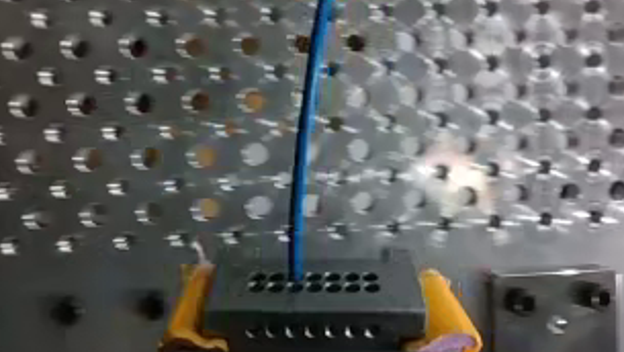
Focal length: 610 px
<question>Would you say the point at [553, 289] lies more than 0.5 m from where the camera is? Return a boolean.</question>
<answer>False</answer>
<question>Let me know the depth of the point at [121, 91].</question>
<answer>22.1 cm.</answer>
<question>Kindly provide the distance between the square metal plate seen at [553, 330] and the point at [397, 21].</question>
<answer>13.2 cm.</answer>
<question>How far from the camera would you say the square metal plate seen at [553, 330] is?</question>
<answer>23.7 cm.</answer>
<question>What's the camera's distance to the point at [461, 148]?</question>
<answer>23.4 cm.</answer>
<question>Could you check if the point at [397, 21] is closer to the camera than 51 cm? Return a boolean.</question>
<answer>True</answer>
